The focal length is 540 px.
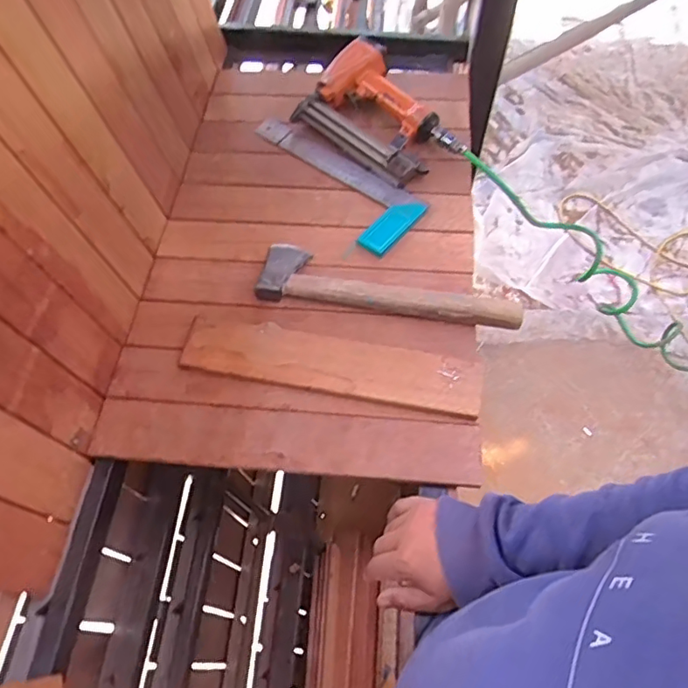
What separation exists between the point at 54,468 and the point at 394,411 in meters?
0.344

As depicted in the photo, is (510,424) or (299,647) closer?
(299,647)

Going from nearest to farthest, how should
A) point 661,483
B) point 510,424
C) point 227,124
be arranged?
1. point 661,483
2. point 227,124
3. point 510,424

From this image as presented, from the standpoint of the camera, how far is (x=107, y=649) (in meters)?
0.661

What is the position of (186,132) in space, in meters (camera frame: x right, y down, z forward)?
(-0.229, -0.307, 0.791)

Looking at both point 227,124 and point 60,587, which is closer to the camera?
point 60,587

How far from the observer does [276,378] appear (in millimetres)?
593

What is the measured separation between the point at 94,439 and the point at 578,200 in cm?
178.9

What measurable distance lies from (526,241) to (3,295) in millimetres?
1617

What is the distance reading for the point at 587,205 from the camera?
1.892m

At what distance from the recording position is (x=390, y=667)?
115.4 cm

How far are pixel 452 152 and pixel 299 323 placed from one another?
0.336 m

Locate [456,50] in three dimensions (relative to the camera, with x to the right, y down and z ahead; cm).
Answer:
(18.5, -48.1, 89.2)

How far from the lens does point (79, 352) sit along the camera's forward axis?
565mm

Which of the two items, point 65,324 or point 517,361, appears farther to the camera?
point 517,361

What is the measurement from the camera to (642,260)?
6.044 ft

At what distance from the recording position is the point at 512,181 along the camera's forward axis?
6.356ft

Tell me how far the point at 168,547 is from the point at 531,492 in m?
0.933

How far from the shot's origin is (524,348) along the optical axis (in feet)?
5.073

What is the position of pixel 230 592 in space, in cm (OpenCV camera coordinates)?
(-19.9, 43.4, 95.1)

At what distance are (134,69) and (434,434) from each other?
1.862 ft

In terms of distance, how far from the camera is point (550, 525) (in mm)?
460

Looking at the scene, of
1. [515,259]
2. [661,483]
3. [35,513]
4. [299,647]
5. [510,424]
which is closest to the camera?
[661,483]
